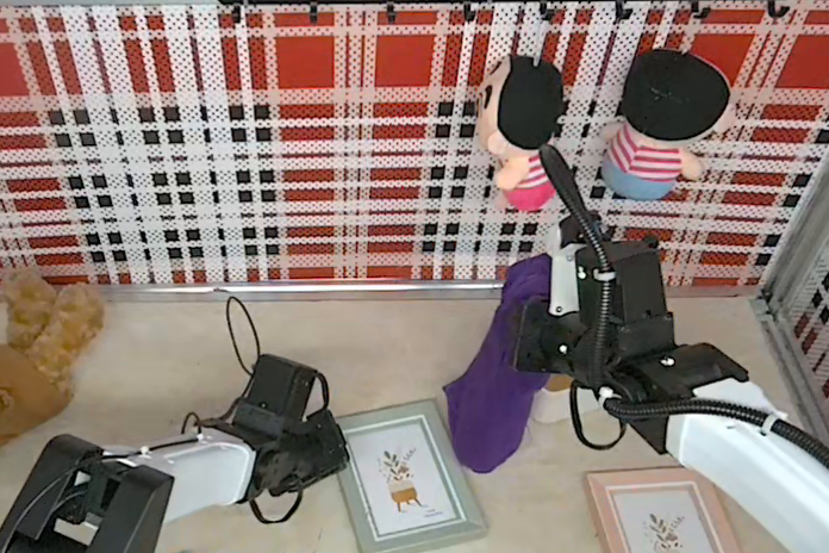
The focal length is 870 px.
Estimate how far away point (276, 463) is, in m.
0.817
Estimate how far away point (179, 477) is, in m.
0.648
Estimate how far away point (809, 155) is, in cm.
111.1
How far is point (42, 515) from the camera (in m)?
0.580
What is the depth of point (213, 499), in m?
0.730
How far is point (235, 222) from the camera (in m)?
1.213
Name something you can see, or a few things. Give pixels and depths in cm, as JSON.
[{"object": "doll with blue clothes", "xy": [668, 98], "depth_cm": 93.9}]
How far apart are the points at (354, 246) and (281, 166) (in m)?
0.178
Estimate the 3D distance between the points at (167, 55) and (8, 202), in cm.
32.2
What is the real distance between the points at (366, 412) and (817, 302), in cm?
65.0
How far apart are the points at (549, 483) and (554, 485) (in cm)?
0.6
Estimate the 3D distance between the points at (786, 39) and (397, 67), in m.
0.442
